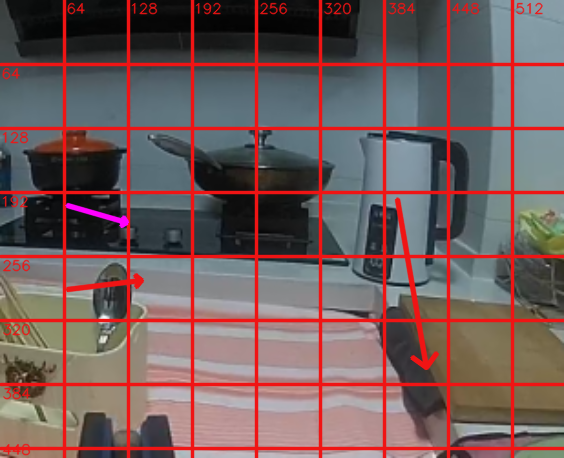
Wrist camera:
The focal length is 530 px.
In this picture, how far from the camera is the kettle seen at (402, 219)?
85.8 centimetres

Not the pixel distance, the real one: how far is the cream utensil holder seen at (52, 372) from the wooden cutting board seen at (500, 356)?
48.8 centimetres

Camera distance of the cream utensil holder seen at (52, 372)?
39.3 centimetres

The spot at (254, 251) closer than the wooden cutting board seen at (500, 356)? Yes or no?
no

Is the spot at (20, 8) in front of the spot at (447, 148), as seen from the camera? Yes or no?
no

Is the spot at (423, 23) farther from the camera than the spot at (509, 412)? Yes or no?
yes

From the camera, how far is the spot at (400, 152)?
84.8 centimetres

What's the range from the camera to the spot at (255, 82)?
138.6 centimetres

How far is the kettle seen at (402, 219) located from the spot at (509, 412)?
44.2 centimetres

